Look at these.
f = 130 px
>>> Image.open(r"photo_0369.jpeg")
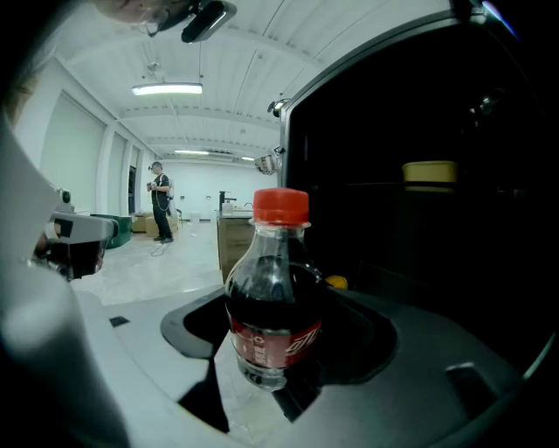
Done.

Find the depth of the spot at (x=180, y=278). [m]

1.21

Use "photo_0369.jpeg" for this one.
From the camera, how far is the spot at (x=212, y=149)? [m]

4.38

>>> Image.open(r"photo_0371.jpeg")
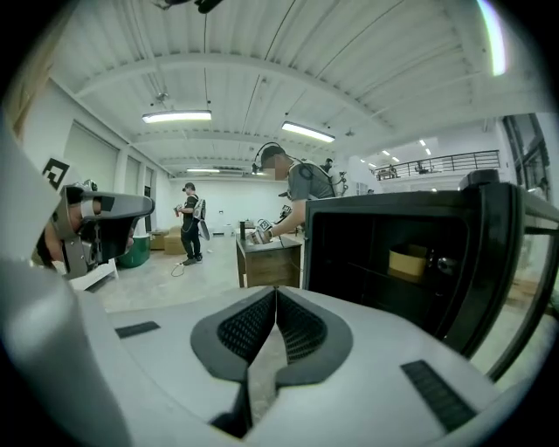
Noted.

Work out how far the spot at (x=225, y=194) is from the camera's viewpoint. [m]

5.48

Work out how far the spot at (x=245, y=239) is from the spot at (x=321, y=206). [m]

1.08

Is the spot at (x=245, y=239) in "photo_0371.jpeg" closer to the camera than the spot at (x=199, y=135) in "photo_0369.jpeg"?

Yes

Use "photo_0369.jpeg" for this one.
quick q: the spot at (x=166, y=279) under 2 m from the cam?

Yes

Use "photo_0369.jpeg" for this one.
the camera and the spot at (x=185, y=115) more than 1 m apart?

Yes

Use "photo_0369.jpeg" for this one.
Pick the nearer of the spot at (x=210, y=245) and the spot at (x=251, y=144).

spot at (x=210, y=245)

